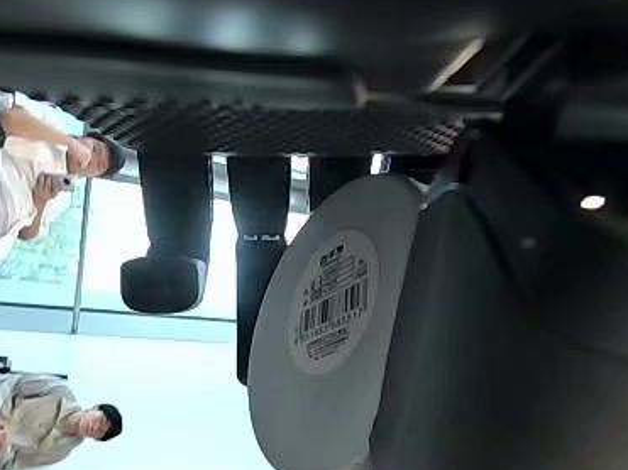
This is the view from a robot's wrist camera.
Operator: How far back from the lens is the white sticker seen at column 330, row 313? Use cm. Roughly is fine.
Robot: 10cm
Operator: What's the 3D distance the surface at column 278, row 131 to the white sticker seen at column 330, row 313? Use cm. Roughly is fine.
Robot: 4cm
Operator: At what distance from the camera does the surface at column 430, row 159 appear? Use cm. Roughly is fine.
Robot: 12cm
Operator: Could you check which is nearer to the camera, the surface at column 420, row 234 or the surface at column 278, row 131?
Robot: The surface at column 420, row 234
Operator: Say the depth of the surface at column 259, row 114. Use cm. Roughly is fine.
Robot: 7cm
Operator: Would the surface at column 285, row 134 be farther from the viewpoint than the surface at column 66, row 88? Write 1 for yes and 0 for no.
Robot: 1
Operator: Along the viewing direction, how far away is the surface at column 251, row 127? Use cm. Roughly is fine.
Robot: 8cm
